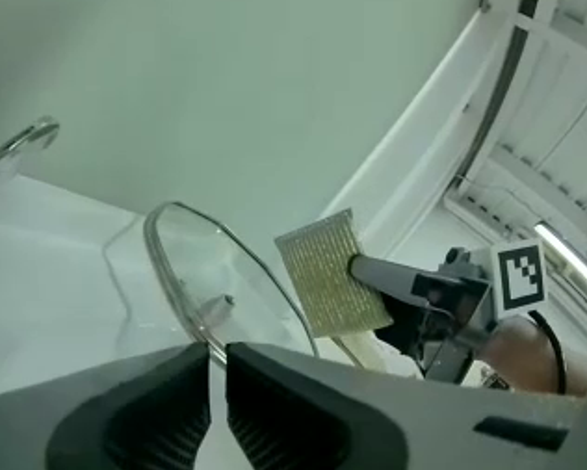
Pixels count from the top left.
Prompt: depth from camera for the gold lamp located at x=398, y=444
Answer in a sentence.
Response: This photo doesn't show any gold lamp.

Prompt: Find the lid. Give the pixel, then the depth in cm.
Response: x=210, y=268, 45.0 centimeters

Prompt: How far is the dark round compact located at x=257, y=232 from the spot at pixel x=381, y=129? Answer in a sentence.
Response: This photo doesn't show any dark round compact.

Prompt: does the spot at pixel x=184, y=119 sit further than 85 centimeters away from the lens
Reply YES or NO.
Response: NO

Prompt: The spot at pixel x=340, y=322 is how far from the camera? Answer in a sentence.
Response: I'd say 30.0 centimeters.

